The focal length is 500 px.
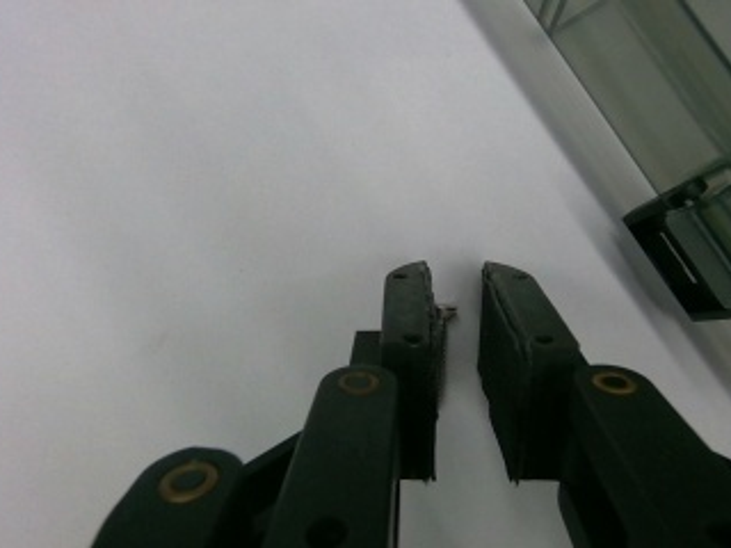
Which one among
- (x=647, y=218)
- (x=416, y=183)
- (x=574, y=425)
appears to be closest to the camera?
(x=574, y=425)

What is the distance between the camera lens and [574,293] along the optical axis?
0.107 metres

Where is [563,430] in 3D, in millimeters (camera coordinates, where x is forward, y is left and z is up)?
(72, -30, -24)

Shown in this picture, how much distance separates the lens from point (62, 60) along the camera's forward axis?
128 mm

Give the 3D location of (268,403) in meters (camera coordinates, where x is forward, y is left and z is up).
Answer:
(0.115, 0.022, -0.029)

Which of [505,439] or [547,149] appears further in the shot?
[547,149]

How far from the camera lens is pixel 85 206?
0.124 metres

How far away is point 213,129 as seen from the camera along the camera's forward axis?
4.78 inches

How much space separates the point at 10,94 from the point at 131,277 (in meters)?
0.055

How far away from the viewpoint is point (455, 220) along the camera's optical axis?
0.367 ft

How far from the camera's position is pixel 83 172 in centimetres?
12.5

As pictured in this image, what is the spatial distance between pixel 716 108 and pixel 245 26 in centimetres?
10.3

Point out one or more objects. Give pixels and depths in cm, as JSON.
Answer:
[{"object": "black latch", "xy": [697, 268], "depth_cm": 8.4}]

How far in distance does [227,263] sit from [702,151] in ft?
0.324

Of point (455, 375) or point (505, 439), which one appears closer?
point (505, 439)

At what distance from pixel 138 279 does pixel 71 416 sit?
0.115 ft

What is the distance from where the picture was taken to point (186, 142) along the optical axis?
12.2cm

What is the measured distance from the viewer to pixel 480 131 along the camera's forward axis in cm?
11.3
